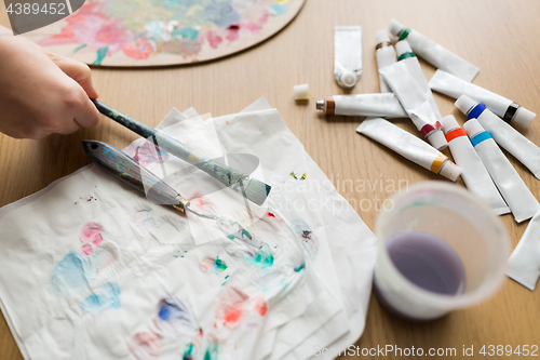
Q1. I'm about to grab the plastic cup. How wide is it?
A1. About 0.082 m.

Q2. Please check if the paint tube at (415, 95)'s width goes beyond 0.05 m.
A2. No.

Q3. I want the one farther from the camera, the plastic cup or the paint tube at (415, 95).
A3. The paint tube.

